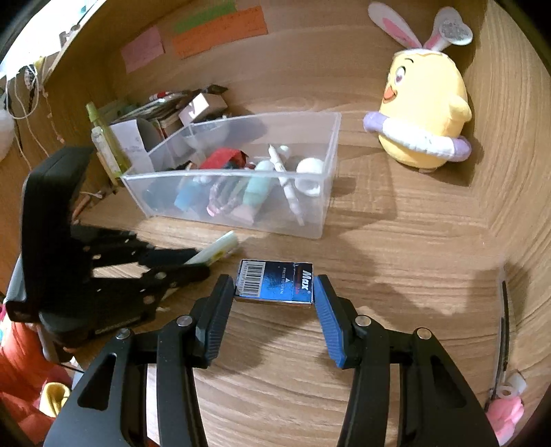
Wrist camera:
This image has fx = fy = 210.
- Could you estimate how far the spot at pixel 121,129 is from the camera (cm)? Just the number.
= 31.3
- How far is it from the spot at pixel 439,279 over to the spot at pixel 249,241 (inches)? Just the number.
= 7.4
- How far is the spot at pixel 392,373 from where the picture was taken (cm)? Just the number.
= 10.3
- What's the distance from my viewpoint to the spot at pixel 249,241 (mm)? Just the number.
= 214
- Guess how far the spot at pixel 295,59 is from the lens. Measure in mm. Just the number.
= 287
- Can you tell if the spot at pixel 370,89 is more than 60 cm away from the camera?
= No.
